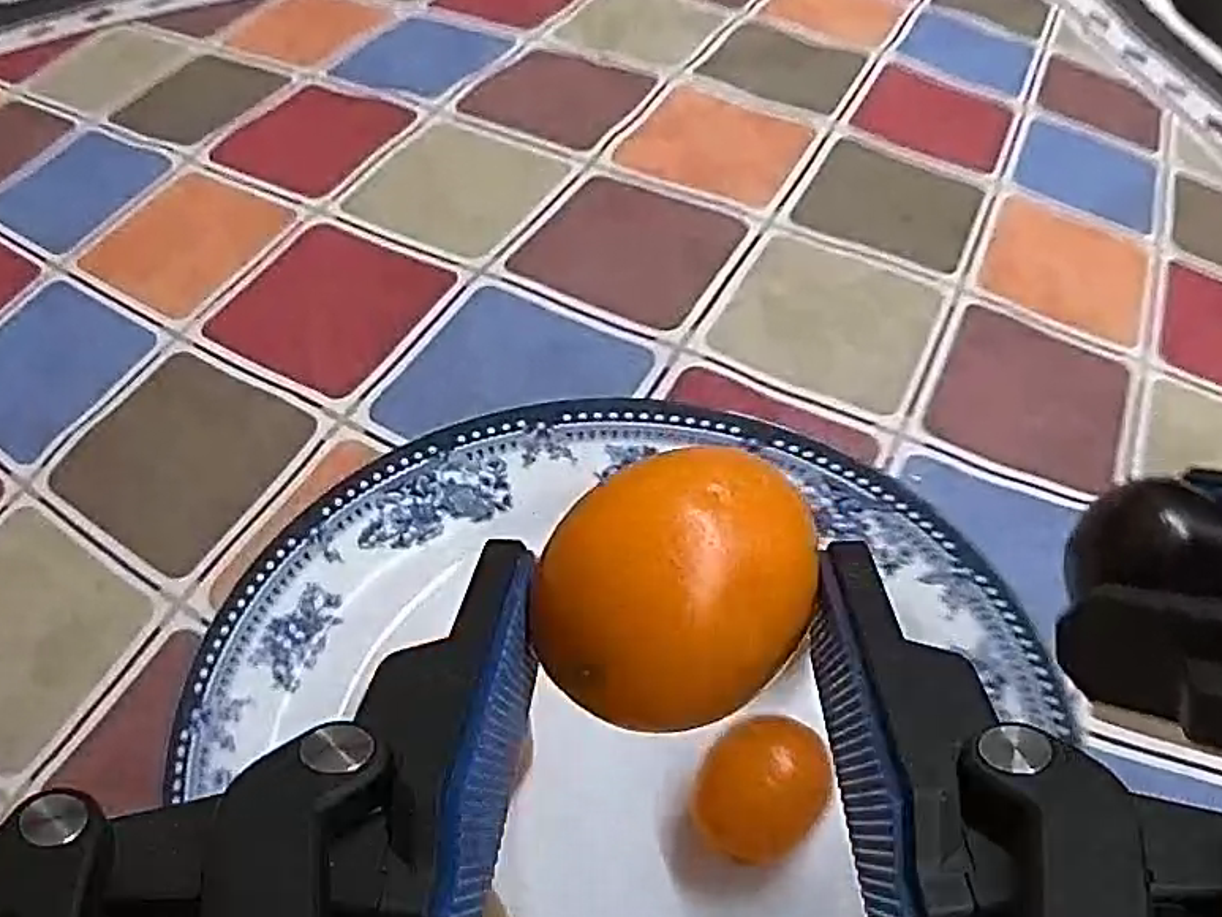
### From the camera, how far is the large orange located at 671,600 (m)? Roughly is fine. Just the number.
0.10

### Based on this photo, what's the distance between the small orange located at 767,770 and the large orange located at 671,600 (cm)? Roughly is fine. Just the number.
11

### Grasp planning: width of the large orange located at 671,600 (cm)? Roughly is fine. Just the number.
4

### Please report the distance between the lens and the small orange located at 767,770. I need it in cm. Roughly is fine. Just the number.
19

